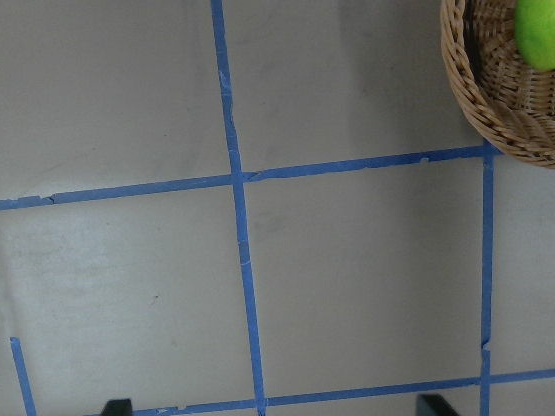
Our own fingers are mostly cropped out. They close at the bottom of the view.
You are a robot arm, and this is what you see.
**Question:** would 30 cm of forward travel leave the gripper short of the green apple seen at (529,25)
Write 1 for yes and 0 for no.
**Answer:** 0

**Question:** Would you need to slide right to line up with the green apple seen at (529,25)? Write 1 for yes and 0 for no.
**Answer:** 1

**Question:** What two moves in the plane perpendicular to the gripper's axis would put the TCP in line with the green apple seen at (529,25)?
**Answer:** right: 20.8 cm; up: 20.1 cm

